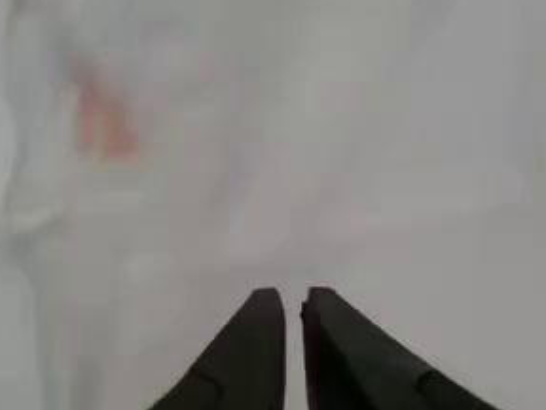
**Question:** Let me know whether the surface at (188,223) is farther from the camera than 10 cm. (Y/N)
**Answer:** Y.

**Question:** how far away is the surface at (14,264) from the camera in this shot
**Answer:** Approx. 16.5 cm.

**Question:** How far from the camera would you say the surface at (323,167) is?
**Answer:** Approx. 16.7 cm.

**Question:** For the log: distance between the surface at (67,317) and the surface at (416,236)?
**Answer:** Approx. 9.7 cm.

